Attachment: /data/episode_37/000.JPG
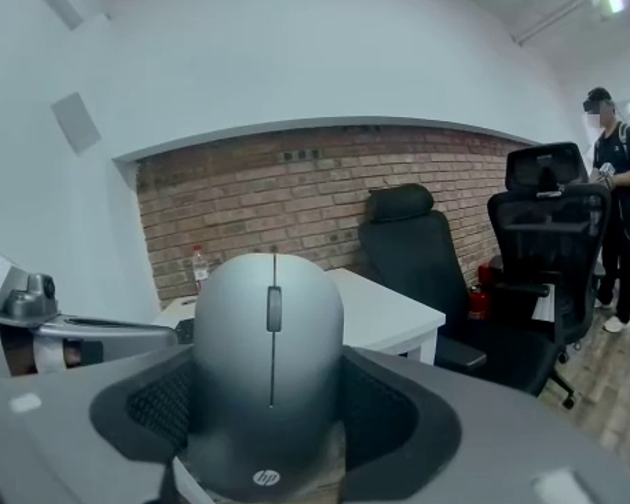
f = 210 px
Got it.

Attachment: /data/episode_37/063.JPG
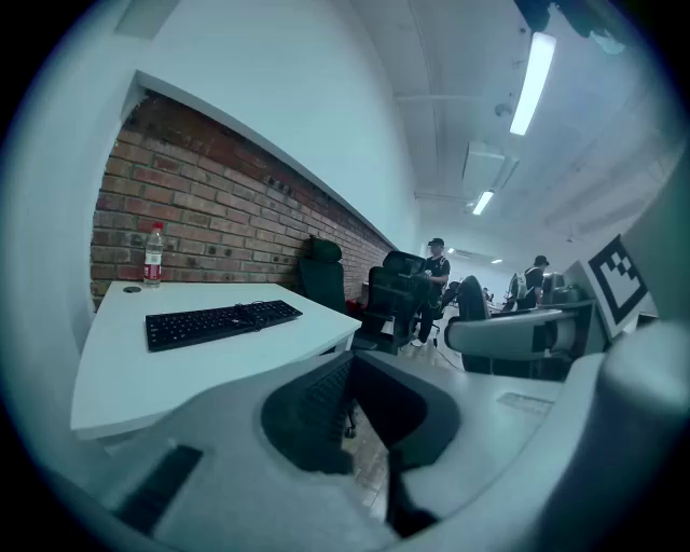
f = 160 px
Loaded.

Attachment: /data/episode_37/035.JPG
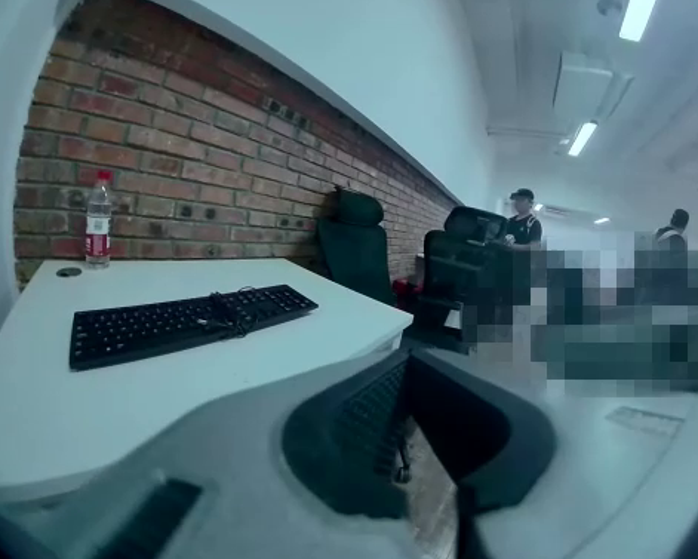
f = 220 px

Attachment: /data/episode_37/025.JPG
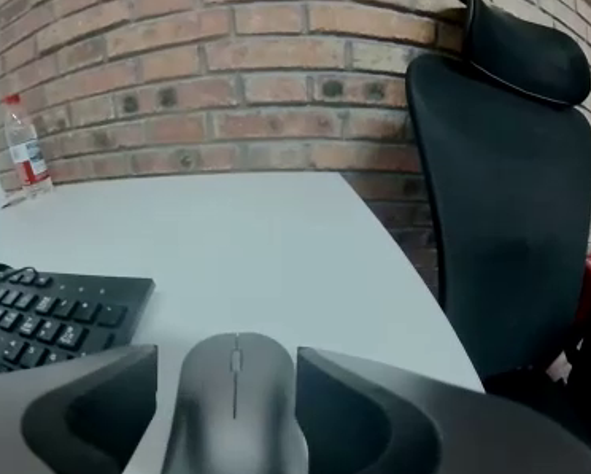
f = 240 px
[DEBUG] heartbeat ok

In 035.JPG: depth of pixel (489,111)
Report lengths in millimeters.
2396 mm
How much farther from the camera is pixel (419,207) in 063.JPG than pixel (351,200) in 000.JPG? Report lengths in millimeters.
2992 mm
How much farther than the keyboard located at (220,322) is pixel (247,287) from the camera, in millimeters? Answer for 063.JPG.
407 mm
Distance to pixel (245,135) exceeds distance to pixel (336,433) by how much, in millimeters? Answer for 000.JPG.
777 mm
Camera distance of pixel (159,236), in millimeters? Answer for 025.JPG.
246 mm
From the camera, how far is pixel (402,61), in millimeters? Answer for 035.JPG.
818 mm
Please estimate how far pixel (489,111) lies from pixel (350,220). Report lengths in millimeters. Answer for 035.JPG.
3395 mm
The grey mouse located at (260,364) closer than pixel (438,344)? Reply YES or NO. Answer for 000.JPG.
YES
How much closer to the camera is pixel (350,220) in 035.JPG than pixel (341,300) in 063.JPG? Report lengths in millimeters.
258 mm
